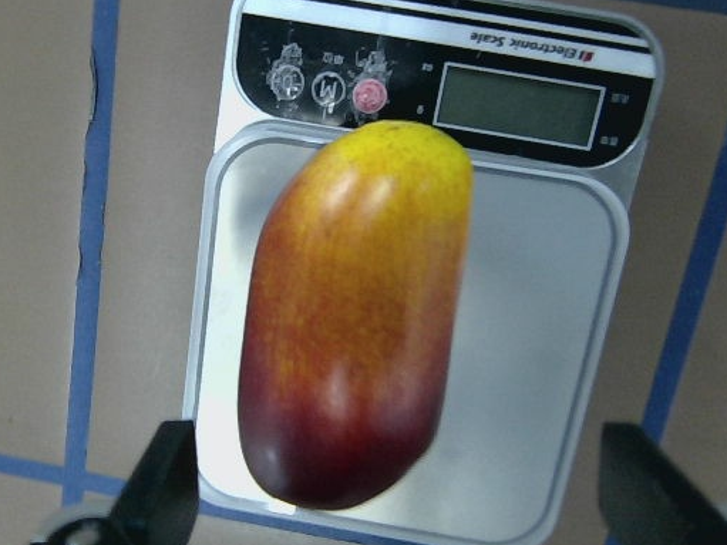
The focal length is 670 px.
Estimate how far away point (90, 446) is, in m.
0.303
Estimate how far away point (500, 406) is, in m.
0.249
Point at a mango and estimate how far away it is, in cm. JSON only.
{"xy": [359, 261], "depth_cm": 17.2}
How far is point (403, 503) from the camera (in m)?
0.260
